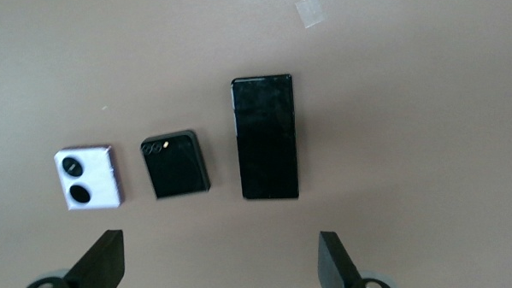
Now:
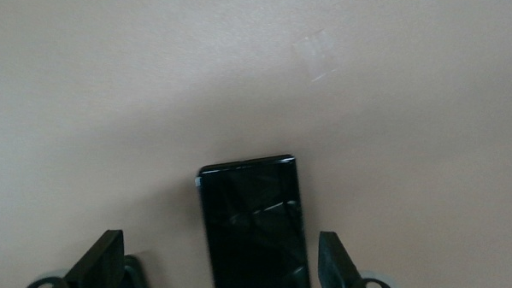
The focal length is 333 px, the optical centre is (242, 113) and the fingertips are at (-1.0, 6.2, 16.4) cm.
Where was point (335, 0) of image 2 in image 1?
out of view
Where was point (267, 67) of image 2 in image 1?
[277, 17]
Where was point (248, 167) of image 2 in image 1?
[262, 79]
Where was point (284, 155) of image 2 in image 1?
[285, 74]
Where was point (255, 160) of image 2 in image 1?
[266, 76]
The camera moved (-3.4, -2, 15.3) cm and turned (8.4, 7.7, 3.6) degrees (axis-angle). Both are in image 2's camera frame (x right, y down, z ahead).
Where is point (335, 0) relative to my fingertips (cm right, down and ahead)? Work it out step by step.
Same point in image 1: out of view, so can't triangulate
Depth ≈ 23.1 cm
Right of the camera = (x - centre x) · depth / focal length = (335 - 242) · 23.1 / 333 = 6.5 cm
Down from the camera = (y - centre y) · depth / focal length = (0 - 113) · 23.1 / 333 = -7.8 cm
From the fingertips = (right, down, depth) - fingertips = (6.5, -7.8, 23.1) - (-1.0, 6.2, 16.4) = (7.5, -14.0, 6.7) cm
Between the fingers? no
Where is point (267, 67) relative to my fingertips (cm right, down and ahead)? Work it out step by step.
Same point in image 1: (277, 17)
Lens distortion: small
Without the rotation = (277, 17) rotated by (-8.4, -7.7, -3.6) degrees = (227, 68)
Disparity in x = 227 - 267 = -40 px
Pixels from centre = 227 - 242 = -15 px
Depth = (focal length · move right - pixels from centre · move ahead) / disparity = (333 · (-3.4) - (-15) · 15.3) / (-40) = (-1132.2 - (-229.5)) / (-40) = -902.7 / (-40) = 22.6 cm
Right of the camera = (x - centre x) · depth / focal length = (267 - 242) · 22.6 / 333 = 1.7 cm
Down from the camera = (y - centre y) · depth / focal length = (67 - 113) · 22.6 / 333 = -3.1 cm
From the fingertips = (right, down, depth) - fingertips = (1.7, -3.1, 22.6) - (-1.0, 6.2, 16.4) = (2.7, -9.3, 6.2) cm
Between the fingers? no
